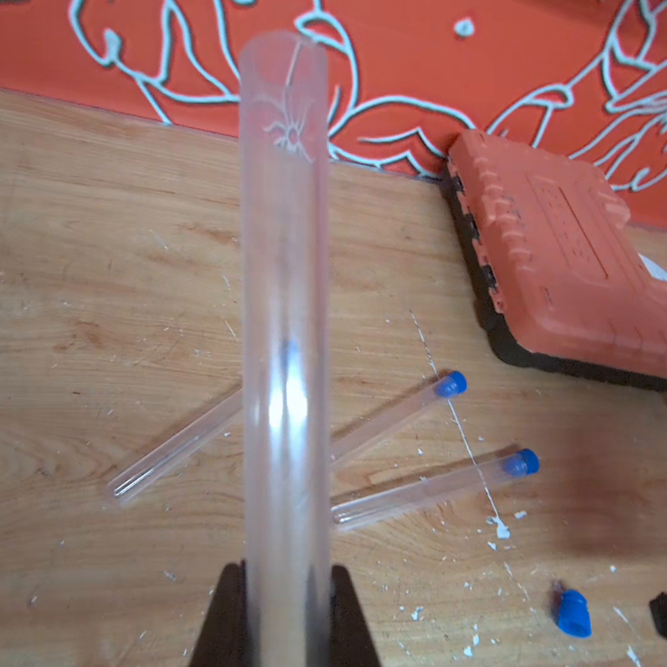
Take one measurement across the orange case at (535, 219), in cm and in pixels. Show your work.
True size ≈ 27.7 cm
Endpoints: (476, 130), (636, 373)
Size in pixels = √((636 - 476)² + (373 - 130)²) = 291 px
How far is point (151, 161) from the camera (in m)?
0.394
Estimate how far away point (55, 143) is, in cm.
37.4
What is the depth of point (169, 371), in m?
0.282
